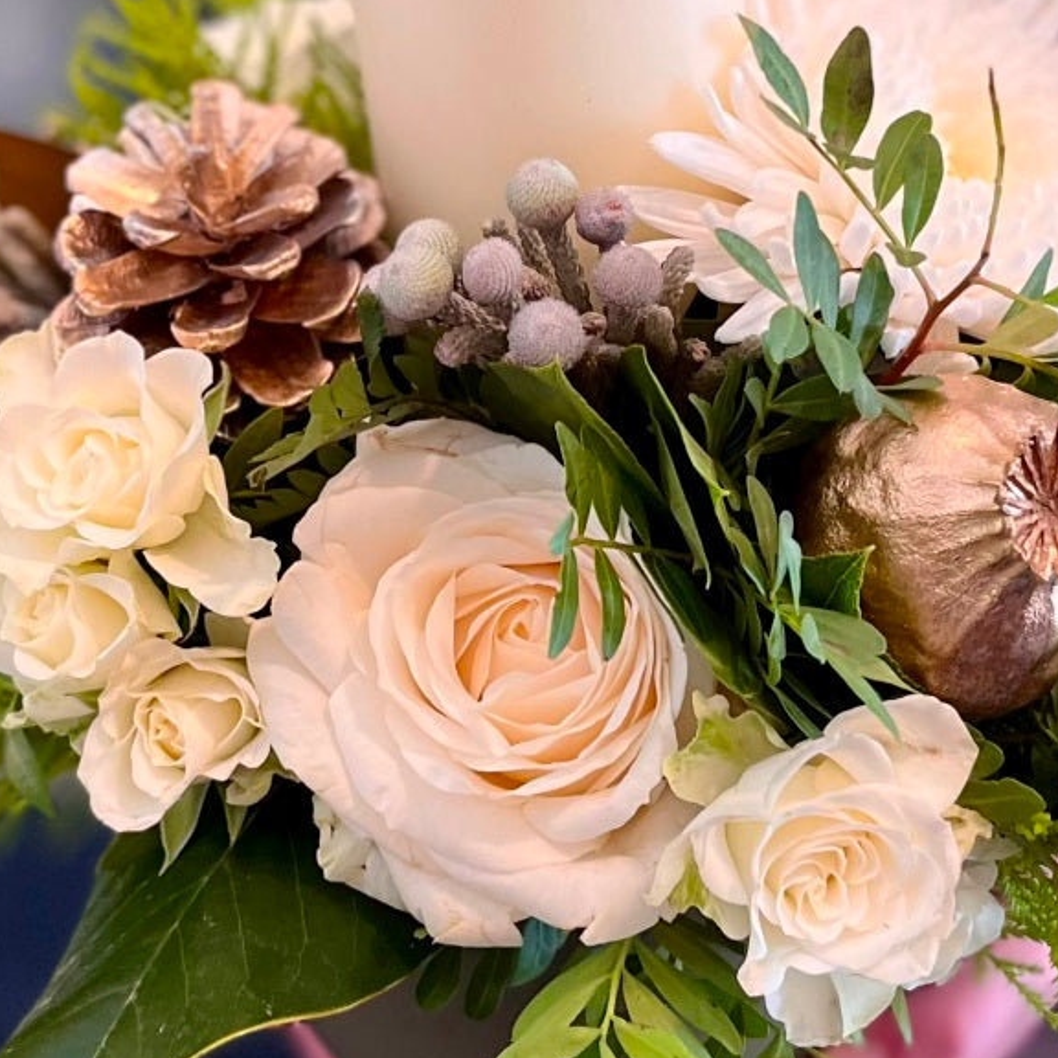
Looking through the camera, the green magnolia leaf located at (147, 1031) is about 407 mm away.
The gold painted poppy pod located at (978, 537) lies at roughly 389 mm from the camera.
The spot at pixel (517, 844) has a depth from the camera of 394 mm.
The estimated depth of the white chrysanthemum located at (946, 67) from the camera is 448 mm.
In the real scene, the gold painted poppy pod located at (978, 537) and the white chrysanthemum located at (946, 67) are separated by 88 mm, point to point.
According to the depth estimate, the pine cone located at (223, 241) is 422 mm from the camera.
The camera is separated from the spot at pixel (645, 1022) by 411 mm.
